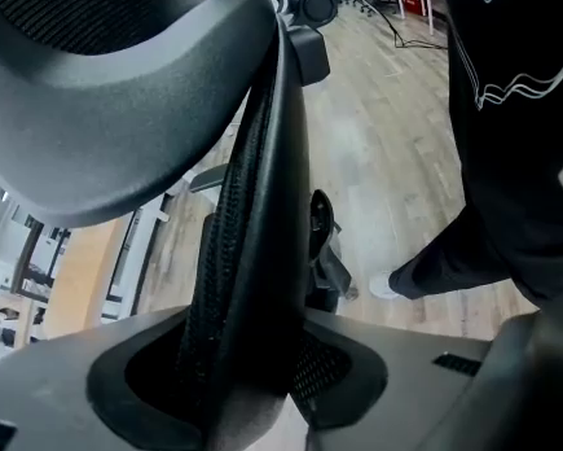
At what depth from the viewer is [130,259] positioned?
1.409 metres

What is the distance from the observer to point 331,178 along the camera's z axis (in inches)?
48.34

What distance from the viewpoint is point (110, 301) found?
48.51 inches

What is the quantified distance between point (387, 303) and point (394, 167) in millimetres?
747

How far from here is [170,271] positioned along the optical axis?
4.655 ft

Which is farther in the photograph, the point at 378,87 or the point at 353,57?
the point at 353,57

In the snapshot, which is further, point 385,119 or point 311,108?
point 311,108

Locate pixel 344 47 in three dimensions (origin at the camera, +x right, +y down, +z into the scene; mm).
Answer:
(880, -2076, 1843)

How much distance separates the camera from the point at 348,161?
4.041 ft

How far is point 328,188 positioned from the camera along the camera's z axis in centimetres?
120.8

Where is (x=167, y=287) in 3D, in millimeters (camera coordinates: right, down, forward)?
(-887, 516, 1363)

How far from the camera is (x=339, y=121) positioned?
1.396 m

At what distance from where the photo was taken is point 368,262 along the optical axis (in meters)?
0.970

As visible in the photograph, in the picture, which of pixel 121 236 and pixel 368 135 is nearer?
pixel 121 236

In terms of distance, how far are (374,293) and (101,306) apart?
117.3 centimetres

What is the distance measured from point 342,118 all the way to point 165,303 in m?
1.996

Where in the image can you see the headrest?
[75,49]

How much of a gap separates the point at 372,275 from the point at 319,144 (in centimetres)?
94.2
